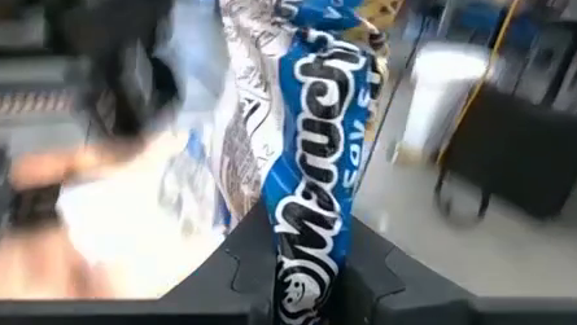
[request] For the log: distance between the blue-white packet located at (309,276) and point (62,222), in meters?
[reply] Straight line: 0.540 meters.
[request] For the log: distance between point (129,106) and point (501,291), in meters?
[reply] Straight line: 1.953 meters.
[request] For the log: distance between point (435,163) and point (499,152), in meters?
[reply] Straight line: 0.478 meters.
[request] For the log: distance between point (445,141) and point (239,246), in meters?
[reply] Straight line: 2.616 meters.
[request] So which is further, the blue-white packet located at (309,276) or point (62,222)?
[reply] The more distant is point (62,222).
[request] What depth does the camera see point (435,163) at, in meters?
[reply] Point (435,163) sits about 2.692 meters away.
